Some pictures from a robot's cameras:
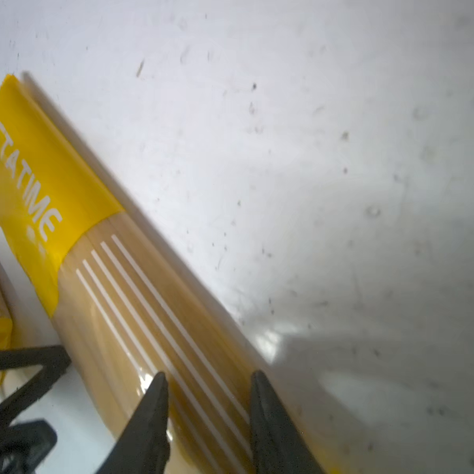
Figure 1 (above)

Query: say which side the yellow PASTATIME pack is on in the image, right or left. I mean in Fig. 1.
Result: left
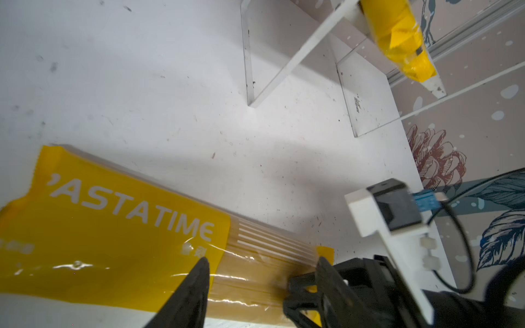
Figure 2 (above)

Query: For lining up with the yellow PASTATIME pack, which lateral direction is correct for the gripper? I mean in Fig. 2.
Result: left
